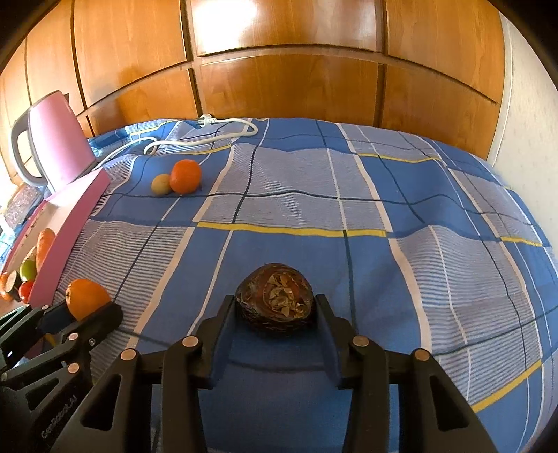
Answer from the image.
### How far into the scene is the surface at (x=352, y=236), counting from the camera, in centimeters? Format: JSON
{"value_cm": 16.0}

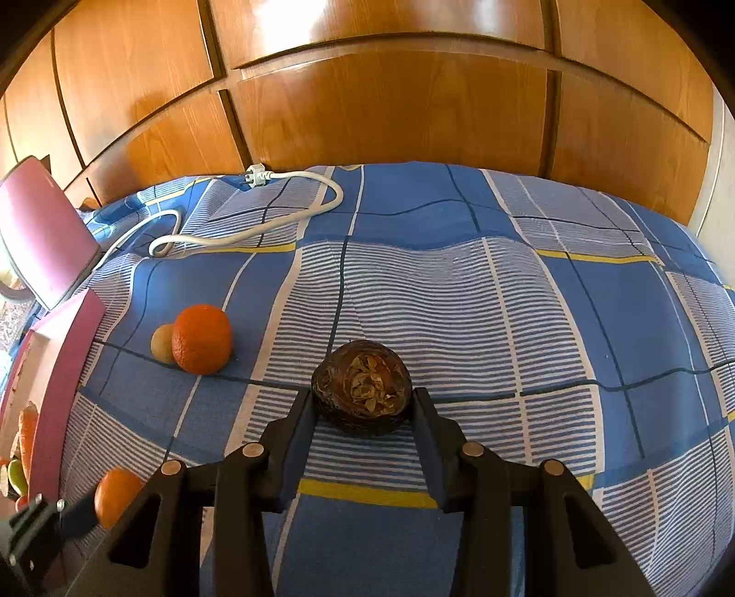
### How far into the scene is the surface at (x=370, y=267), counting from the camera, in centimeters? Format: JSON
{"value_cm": 17.2}

